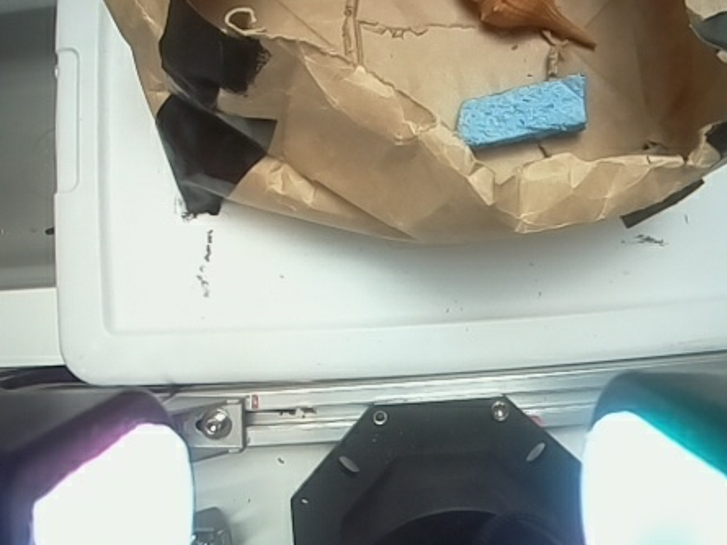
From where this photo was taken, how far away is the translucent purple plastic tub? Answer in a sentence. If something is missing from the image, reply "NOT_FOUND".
NOT_FOUND
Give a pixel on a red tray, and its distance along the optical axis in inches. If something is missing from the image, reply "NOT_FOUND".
NOT_FOUND
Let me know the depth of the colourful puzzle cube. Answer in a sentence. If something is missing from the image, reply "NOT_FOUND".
NOT_FOUND
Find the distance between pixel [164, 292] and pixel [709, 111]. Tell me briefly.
Straight line: 10.6 inches.
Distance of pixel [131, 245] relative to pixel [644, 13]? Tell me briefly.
About 12.2 inches apart.
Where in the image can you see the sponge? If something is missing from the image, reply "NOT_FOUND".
[525, 108]
